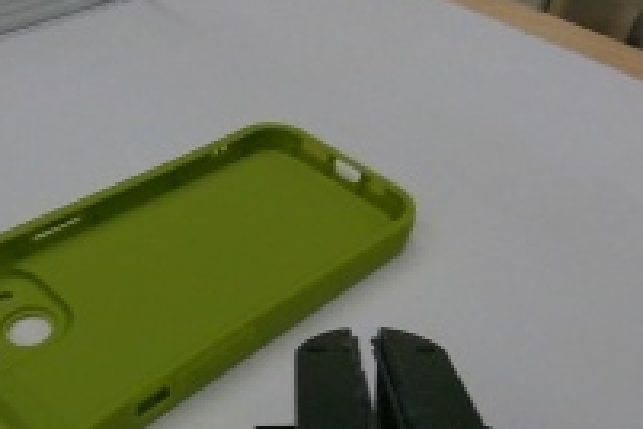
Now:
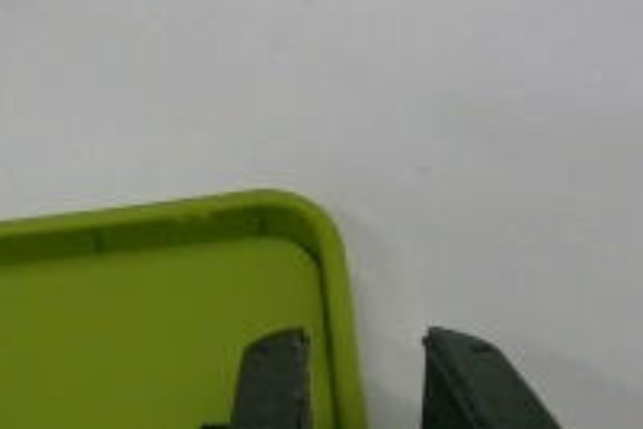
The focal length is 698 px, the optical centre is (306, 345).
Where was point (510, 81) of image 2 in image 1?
[448, 106]
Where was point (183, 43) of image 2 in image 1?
[282, 60]
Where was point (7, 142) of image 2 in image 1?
[184, 77]
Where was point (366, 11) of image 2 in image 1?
[380, 67]
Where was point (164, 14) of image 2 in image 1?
[273, 47]
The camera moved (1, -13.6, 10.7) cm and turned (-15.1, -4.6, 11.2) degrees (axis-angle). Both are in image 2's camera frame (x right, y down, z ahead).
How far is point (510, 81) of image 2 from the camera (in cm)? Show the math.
Match in image 1: (448, 106)
Lens distortion: small
With the camera's turn undone = (448, 106) rotated by (15.1, 4.6, -11.2) degrees = (455, -167)
Parallax in y = -167 - 81 = -248 px
Pixels from centre = -167 - 345 = -512 px
Depth = (focal length * move down - pixels from centre * move ahead) / parallax = (698 * (-13.6) - (-512) * 10.7) / (-248) = (-9492.8 - (-5478.4)) / (-248) = -4014.4 / (-248) = 16.2 cm
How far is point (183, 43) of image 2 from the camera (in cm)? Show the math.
Match in image 1: (282, 60)
Lens distortion: small
With the camera's turn undone = (282, 60) rotated by (15.1, 4.6, -11.2) degrees = (255, -178)
Parallax in y = -178 - 43 = -221 px
Pixels from centre = -178 - 345 = -523 px
Depth = (focal length * move down - pixels from centre * move ahead) / parallax = (698 * (-13.6) - (-523) * 10.7) / (-221) = (-9492.8 - (-5596.1)) / (-221) = -3896.7 / (-221) = 17.6 cm
